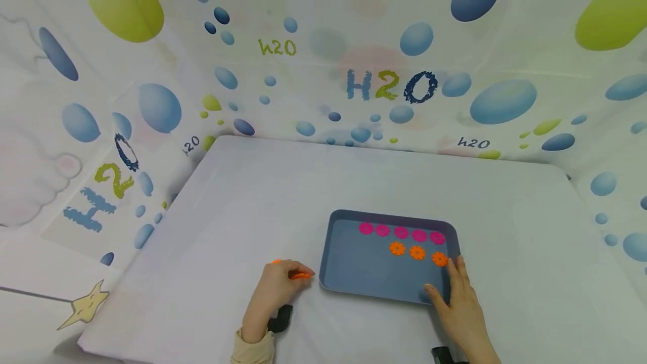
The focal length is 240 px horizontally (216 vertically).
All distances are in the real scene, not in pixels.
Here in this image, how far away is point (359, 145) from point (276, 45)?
1.167ft

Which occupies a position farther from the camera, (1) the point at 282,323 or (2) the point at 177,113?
(2) the point at 177,113

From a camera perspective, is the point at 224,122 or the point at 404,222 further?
the point at 224,122

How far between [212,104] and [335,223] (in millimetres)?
502

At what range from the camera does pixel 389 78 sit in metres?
0.534

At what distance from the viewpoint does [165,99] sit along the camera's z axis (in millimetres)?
573

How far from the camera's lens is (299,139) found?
2.435 ft

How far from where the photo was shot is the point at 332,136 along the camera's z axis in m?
0.715

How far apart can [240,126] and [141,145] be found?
0.269 meters

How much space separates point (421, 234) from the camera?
545 mm

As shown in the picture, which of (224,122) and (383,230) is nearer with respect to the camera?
(383,230)

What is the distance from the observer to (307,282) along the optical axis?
45.4 cm

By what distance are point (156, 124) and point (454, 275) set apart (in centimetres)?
72.2

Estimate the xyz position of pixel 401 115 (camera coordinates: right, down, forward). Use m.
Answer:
(0.180, -0.184, 0.617)

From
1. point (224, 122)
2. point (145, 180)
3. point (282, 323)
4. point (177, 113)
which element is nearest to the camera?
point (282, 323)

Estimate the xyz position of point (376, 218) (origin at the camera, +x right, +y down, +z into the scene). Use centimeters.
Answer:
(10.5, 9.5, 55.5)

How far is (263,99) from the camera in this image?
625 millimetres

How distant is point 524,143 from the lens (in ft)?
2.106

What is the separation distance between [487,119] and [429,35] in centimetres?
28.1

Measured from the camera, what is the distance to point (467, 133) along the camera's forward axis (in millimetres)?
646

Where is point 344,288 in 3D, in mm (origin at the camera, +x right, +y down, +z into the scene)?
(27, 230, 469)

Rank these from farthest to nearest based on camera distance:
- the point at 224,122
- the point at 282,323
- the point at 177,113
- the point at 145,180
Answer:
the point at 224,122
the point at 177,113
the point at 145,180
the point at 282,323

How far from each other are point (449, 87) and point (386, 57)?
0.162m
